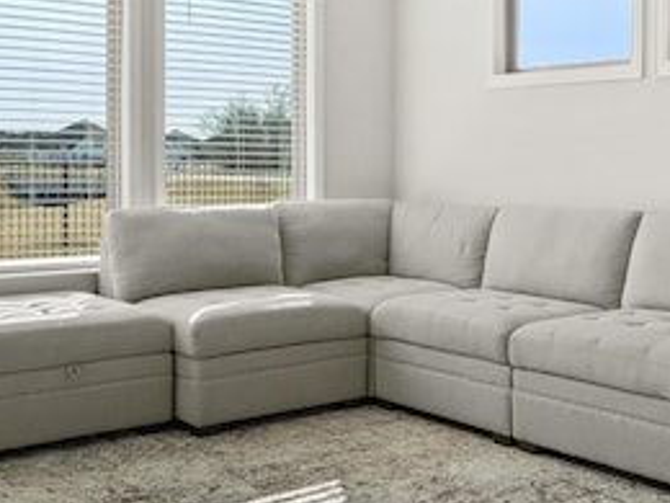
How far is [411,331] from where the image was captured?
171 inches

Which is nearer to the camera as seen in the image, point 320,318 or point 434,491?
point 434,491

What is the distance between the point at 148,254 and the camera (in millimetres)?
4670

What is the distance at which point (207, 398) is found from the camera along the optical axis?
413cm

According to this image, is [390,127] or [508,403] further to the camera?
[390,127]

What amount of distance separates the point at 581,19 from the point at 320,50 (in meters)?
1.44

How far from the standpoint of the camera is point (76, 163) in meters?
4.88

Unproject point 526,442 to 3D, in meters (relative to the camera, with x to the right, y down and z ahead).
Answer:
(0.71, 0.70, 3.89)

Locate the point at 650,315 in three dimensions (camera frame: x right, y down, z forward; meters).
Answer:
(1.17, 0.24, 3.86)

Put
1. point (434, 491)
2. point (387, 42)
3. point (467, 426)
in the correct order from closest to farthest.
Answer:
point (434, 491) < point (467, 426) < point (387, 42)

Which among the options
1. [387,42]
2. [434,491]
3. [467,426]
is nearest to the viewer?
[434,491]

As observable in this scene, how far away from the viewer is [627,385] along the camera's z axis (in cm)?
344

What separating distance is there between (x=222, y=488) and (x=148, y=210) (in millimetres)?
1658

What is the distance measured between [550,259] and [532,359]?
32.5 inches

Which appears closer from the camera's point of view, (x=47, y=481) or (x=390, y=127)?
(x=47, y=481)

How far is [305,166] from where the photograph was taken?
5688 millimetres

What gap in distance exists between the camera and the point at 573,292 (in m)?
4.37

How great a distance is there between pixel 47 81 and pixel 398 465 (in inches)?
93.9

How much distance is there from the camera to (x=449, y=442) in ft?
13.2

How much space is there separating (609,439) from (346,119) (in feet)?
9.04

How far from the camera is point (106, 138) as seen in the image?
4.97 metres

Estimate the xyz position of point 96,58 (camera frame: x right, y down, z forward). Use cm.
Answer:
(-111, -91, 490)

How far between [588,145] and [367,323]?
1.34 metres
